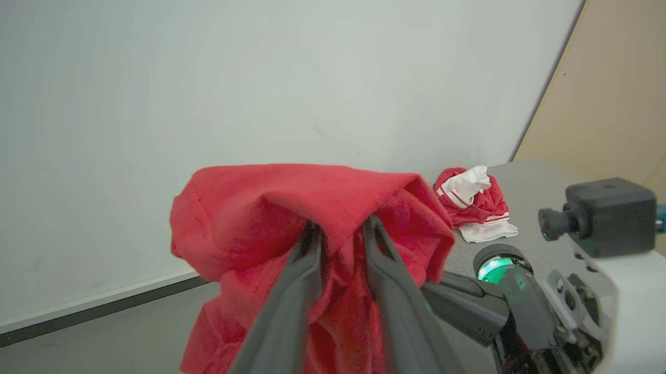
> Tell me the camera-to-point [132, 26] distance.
Around 0.444 m
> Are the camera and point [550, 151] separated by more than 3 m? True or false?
False
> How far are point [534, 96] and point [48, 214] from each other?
Around 1.939 m
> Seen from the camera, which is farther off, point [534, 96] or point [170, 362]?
Point [534, 96]
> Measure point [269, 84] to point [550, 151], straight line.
Around 1.446 m
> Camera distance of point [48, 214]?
Around 0.478 m
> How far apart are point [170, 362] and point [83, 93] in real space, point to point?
Around 0.566 m
